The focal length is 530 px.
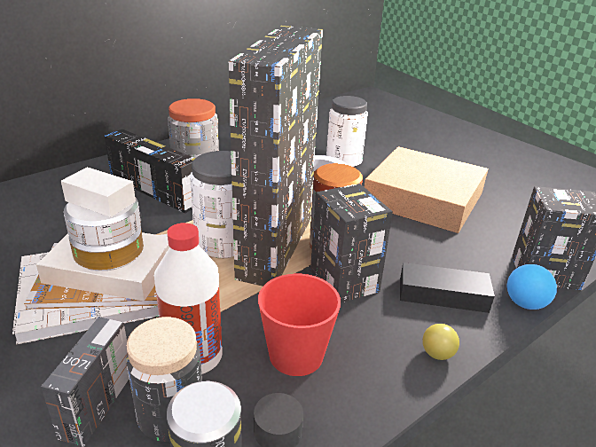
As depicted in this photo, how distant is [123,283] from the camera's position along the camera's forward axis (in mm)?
621

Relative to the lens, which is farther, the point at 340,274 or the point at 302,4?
the point at 302,4

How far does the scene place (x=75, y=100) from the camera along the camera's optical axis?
3.078ft

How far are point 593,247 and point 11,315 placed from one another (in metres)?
0.732

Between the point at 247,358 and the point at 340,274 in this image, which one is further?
the point at 340,274

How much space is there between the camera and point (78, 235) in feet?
1.971

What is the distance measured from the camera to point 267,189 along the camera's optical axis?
24.61 inches

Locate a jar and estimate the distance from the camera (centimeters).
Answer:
[160,370], 45.1 centimeters

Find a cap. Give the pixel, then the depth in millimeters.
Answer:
(278,420), 500 millimeters

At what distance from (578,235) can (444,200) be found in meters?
0.194

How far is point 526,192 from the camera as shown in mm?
961

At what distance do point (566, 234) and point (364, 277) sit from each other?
261 millimetres

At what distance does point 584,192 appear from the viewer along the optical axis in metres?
0.719

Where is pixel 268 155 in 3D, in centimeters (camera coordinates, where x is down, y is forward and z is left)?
(-7.6, 60.2, 3.4)

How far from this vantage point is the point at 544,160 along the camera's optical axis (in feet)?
3.535

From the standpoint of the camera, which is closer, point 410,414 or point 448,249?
point 410,414

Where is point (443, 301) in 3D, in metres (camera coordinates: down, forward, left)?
(0.098, 0.685, -0.183)

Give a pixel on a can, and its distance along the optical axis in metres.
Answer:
(101,225), 0.592 metres

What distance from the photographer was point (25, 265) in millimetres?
693

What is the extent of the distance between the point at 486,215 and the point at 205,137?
487mm
